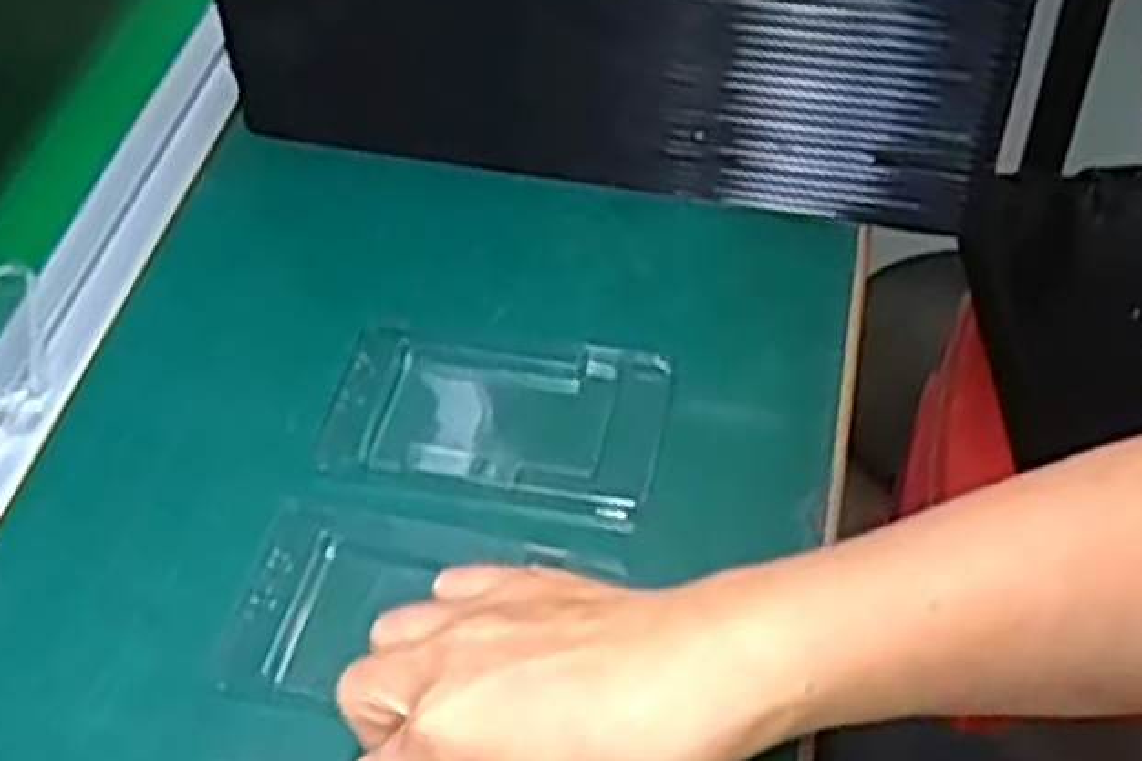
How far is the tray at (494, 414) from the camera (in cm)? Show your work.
Endpoints: (339, 383), (662, 441)
Physical size ≈ 12.6 cm
Apparent size = sqrt((662 - 339)^2 + (441 - 383)^2) = 328 px
Focal length ≈ 1430 px
Distance = focal length * physical size / apparent size = 1430 * 12.6 / 328 = 54.9 cm
